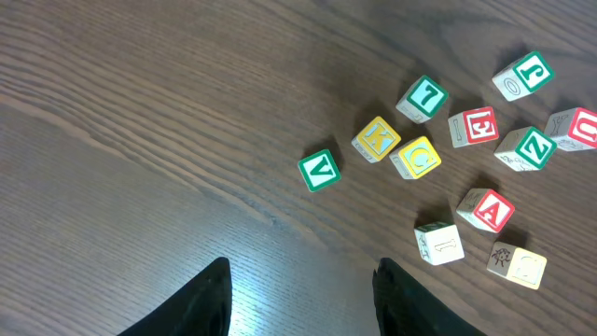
(1) How far back from the lens is the spot at pixel x=215, y=166?
[1] 299 millimetres
[2] 503 millimetres
Solution: [1] 299 millimetres
(2) Tell me the distance from the viewpoint to the spot at pixel x=122, y=244.
[1] 422 millimetres
[2] 295 millimetres
Solution: [2] 295 millimetres
(3) The spot at pixel x=152, y=57 to the spot at pixel x=509, y=150, how far?
[1] 126 millimetres
[2] 359 millimetres
[3] 213 millimetres
Solution: [2] 359 millimetres
(4) what depth is the spot at pixel x=152, y=57 at
[1] 305 millimetres
[2] 484 millimetres
[3] 769 millimetres
[4] 1221 millimetres
Solution: [1] 305 millimetres
(5) Estimate the true distance between the spot at pixel x=215, y=166 and the spot at pixel x=404, y=248.
[1] 589 millimetres
[2] 202 millimetres
[3] 289 millimetres
[4] 413 millimetres
Solution: [2] 202 millimetres
